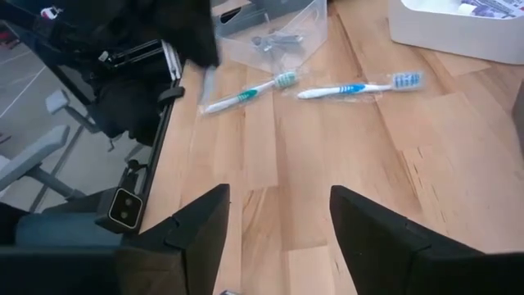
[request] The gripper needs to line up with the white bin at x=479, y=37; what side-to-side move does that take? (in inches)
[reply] 9.7 inches right
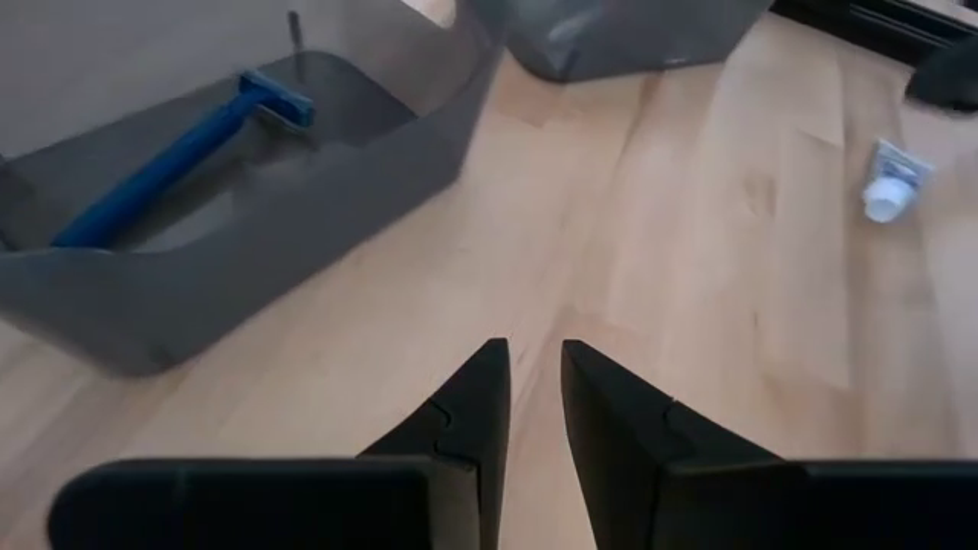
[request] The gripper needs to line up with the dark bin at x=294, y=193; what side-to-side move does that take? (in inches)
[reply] 2.8 inches left
